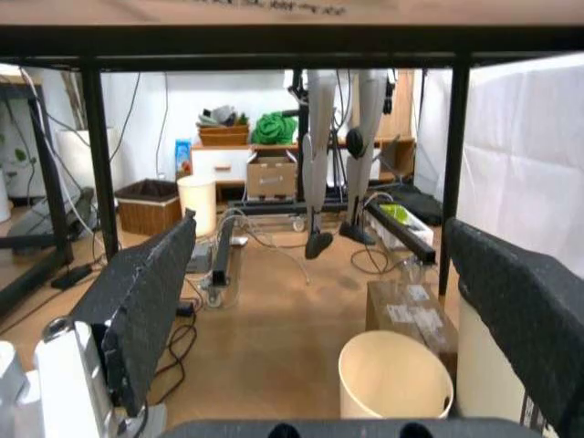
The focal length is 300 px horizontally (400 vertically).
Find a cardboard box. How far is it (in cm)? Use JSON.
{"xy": [270, 173], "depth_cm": 212.2}
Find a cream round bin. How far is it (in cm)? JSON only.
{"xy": [392, 378], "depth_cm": 70.9}
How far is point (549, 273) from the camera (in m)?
0.085
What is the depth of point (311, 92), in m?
1.071
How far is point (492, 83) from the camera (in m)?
1.592
